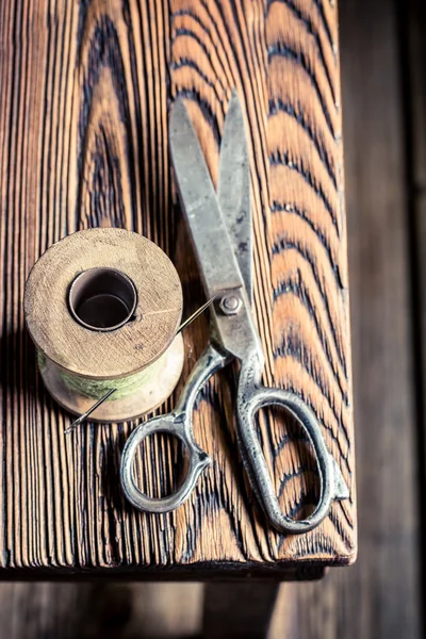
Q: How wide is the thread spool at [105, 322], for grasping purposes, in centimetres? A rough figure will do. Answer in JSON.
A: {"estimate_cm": 7}
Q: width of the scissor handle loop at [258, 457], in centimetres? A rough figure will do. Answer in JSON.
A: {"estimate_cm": 4}
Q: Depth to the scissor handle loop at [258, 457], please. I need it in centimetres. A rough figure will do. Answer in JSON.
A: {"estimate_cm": 60}
